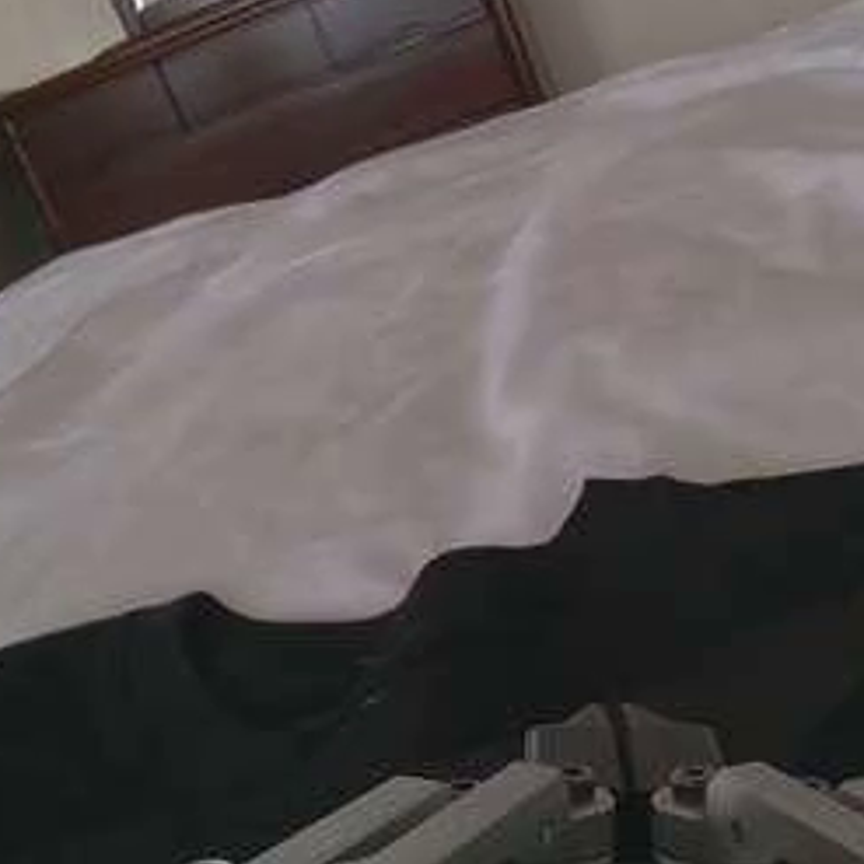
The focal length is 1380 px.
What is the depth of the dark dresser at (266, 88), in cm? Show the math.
Physical size: about 112.7 cm
Edges: (26, 174), (507, 3)
Size in the image = sqrt((507 - 26)^2 + (174 - 3)^2) = 510 px
Depth = focal length * physical size / size in the image = 1380 * 112.7 / 510 = 305.0 cm
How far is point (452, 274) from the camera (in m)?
0.814
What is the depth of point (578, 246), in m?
0.715
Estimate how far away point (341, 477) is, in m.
0.556
